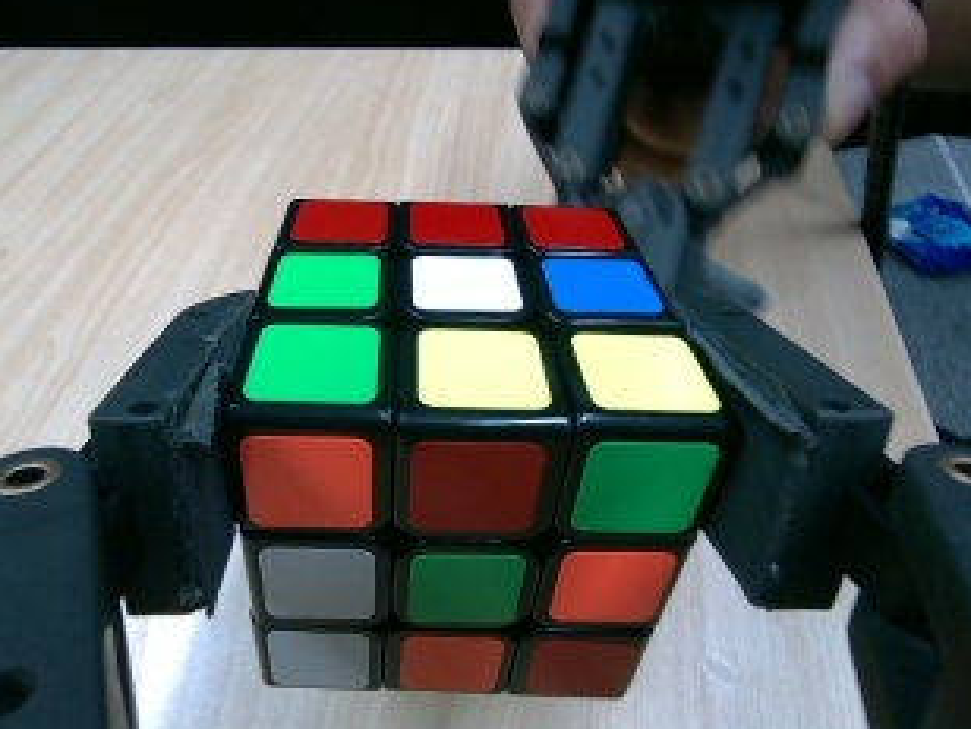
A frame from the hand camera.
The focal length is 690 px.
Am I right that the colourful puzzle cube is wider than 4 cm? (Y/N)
Y
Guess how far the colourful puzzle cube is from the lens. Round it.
8 cm
